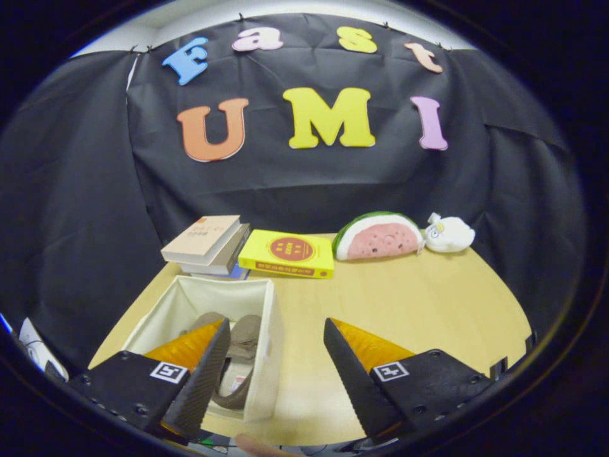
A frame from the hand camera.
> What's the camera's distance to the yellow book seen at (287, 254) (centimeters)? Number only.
56
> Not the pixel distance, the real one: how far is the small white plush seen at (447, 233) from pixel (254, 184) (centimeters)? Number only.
77
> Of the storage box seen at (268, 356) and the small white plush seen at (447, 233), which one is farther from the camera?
small white plush
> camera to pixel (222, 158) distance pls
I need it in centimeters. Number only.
78
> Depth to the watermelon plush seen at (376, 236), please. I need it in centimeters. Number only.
58
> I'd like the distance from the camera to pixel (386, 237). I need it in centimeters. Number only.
58
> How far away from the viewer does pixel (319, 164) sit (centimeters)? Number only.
80
